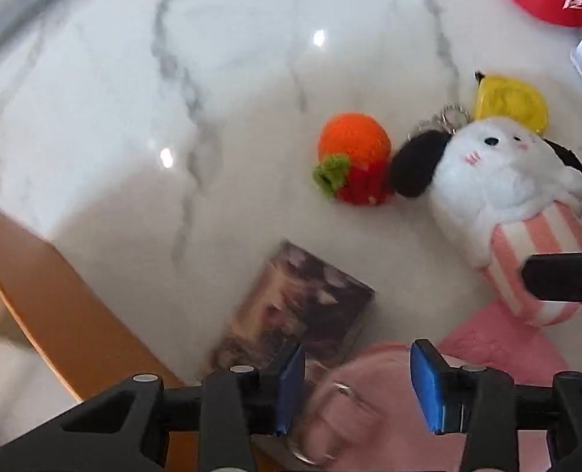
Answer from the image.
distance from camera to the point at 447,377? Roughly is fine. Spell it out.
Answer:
ninety-nine millimetres
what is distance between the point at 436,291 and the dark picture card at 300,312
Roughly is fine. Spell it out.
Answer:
seventy-four millimetres
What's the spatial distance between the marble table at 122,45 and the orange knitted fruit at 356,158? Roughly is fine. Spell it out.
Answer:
two hundred thirty-five millimetres
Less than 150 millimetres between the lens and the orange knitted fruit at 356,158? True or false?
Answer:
false
